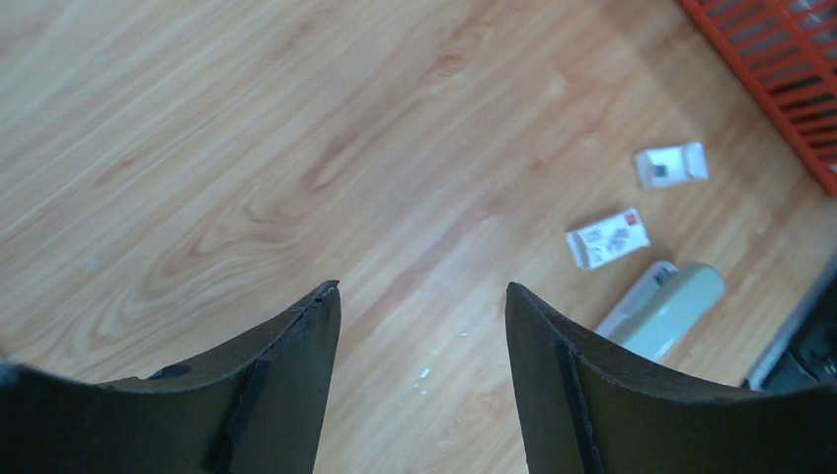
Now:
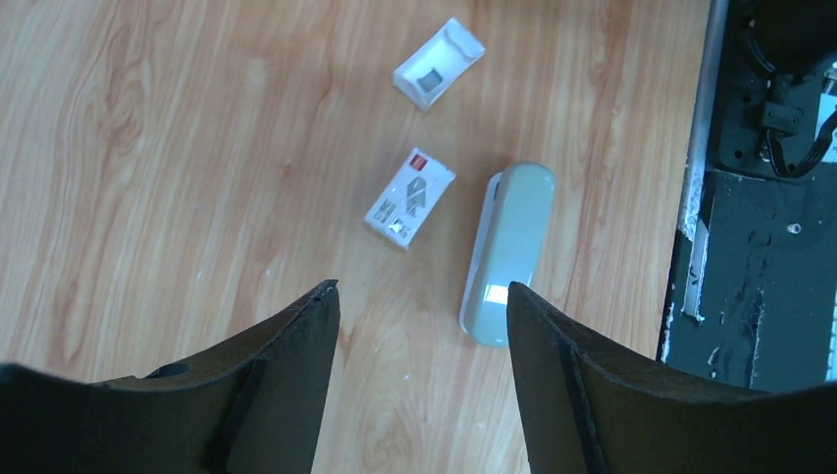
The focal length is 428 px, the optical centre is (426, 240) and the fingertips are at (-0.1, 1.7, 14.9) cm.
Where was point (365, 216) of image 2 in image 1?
[578, 231]
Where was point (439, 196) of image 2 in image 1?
[630, 250]
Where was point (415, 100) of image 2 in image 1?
[642, 176]
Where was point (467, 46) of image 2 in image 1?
[694, 166]
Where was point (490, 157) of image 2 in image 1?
[662, 246]
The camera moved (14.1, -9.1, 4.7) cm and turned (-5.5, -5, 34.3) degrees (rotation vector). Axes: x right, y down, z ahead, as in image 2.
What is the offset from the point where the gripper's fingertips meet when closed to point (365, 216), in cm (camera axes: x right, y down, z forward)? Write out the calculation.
Match in image 1: (578, 231)
Lens distortion: small
With the camera's turn undone = (578, 231) rotated by (5.5, 5, -34.3) degrees = (576, 91)
Shift in x = 576 − 365 = 211 px
Pixels from centre = 576 − 426 = 150 px
Depth = (focal length × move right − pixels from centre × move ahead) / shift = (428 × 14.1 − 150 × 4.7) / 211 = (6034.8 − 705) / 211 = 5329.8 / 211 = 25.3 cm
Right of the camera = (x − centre x) × depth / focal length = (365 − 426) × 25.3 / 428 = -3.6 cm
Down from the camera = (y − centre y) × depth / focal length = (216 − 240) × 25.3 / 428 = -1.4 cm
Offset = (right, down, depth) − fingertips = (-3.6, -1.4, 25.3) − (-0.1, 1.7, 14.9) = (-3.5, -3.1, 10.4) cm
Between the fingers? no
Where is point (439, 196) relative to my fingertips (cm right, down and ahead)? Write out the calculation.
Match in image 1: (630, 250)
Lens distortion: small
With the camera's turn undone = (630, 250) rotated by (5.5, 5, -34.3) degrees = (635, 75)
Shift in x = 635 − 439 = 196 px
Pixels from centre = 635 − 426 = 209 px
Depth = (focal length × move right − pixels from centre × move ahead) / shift = (428 × 14.1 − 209 × 4.7) / 196 = (6034.8 − 982.3) / 196 = 5052.5 / 196 = 25.8 cm
Right of the camera = (x − centre x) × depth / focal length = (439 − 426) × 25.8 / 428 = 0.8 cm
Down from the camera = (y − centre y) × depth / focal length = (196 − 240) × 25.8 / 428 = -2.7 cm
Offset = (right, down, depth) − fingertips = (0.8, -2.7, 25.8) − (-0.1, 1.7, 14.9) = (0.9, -4.4, 10.9) cm
Between the fingers? no
